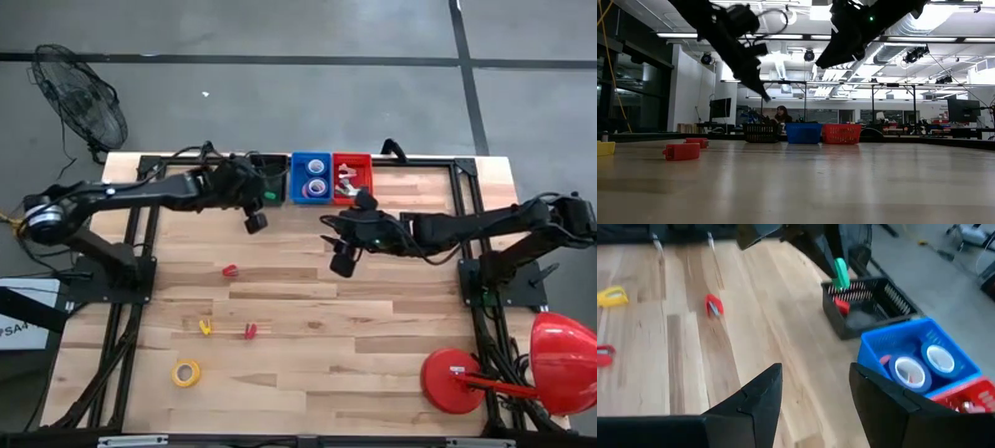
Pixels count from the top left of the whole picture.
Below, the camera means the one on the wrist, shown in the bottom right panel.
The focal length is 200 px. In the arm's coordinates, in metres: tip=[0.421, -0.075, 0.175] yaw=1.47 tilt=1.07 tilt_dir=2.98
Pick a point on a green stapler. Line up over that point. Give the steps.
Green stapler: pixel (841, 272)
Going straight down, the gripper lands at: (791, 447)
Gap right in the image: about 0.044 m
Gap up in the image: about 0.162 m
Image right, in the arm's axes = (cos(yaw), sin(yaw)) = (cos(1.47), sin(1.47)) = (0.101, 0.995)
Image up, in the arm's axes = (-sin(yaw), cos(yaw)) = (-0.995, 0.101)
Move = gap right * image right + gap up * image up = 0.044 * (0.101, 0.995) + 0.162 * (-0.995, 0.101) = (-0.157, 0.060) m
Goal = tip + move = (0.421, -0.075) + (-0.157, 0.060) = (0.264, -0.015) m
Length of the move = sqrt((-0.157)^2 + 0.060^2) = 0.168 m
Lined up before moving (within 0.02 m)? 0.168 >= 0.02, so no
